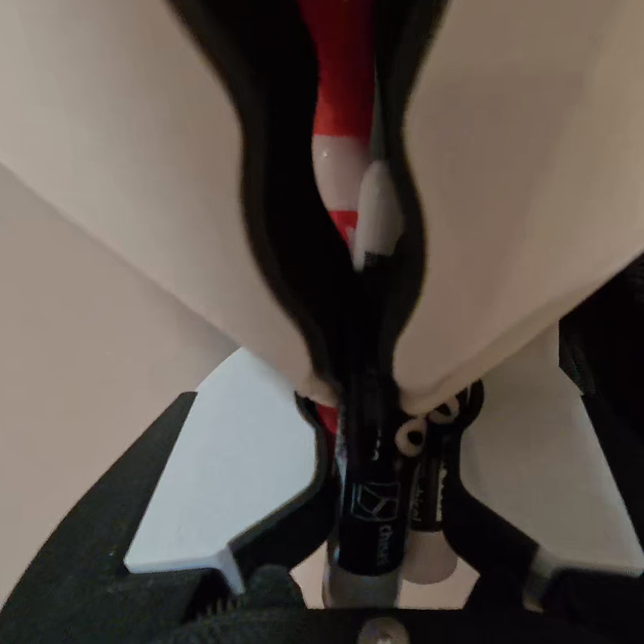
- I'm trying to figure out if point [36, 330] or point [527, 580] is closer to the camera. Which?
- Point [527, 580]
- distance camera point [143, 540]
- 6.8 cm
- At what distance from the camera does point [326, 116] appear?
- 7.2 cm
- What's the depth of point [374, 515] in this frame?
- 8.2 cm
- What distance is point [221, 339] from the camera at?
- 15.9 cm
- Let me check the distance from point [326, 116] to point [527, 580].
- 7.8 cm
